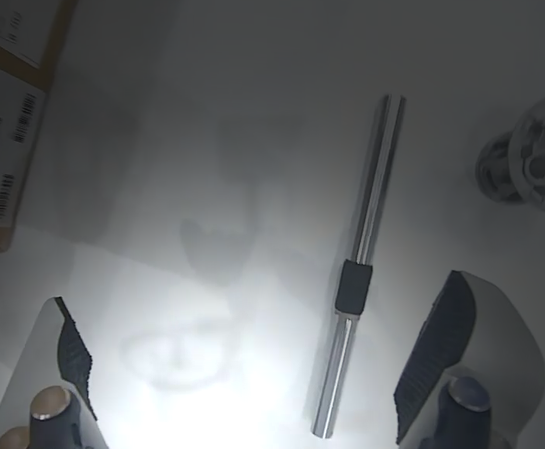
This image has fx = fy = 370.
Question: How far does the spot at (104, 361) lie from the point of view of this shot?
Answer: From where the picture was taken, the spot at (104, 361) is about 0.276 m away.

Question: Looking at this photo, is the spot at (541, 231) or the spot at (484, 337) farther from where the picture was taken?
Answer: In this photo, of the spot at (541, 231) and the spot at (484, 337), the more distant one is the spot at (541, 231).

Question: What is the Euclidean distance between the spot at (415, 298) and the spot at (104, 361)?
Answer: The spot at (415, 298) and the spot at (104, 361) sit about 0.232 m from each other.

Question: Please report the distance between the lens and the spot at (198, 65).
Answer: The spot at (198, 65) sits 0.263 m from the camera.

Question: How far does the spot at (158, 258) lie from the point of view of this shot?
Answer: The spot at (158, 258) has a depth from the camera of 0.270 m.

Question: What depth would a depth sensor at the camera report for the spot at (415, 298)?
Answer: From where the picture was taken, the spot at (415, 298) is about 0.247 m away.

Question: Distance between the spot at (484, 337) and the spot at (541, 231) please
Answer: Straight-line distance, the spot at (484, 337) to the spot at (541, 231): 0.200 m.

